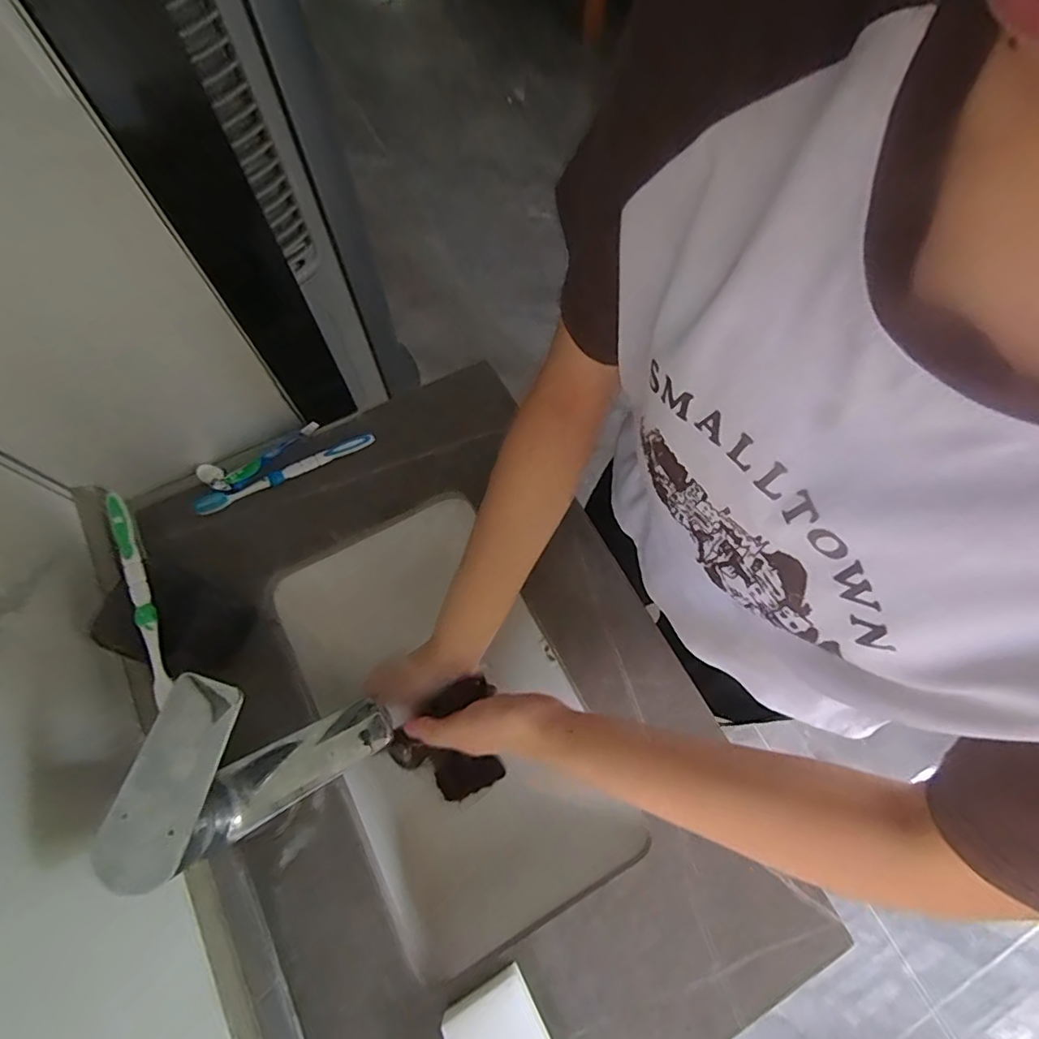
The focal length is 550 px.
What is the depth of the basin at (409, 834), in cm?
54.1
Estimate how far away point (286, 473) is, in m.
0.523
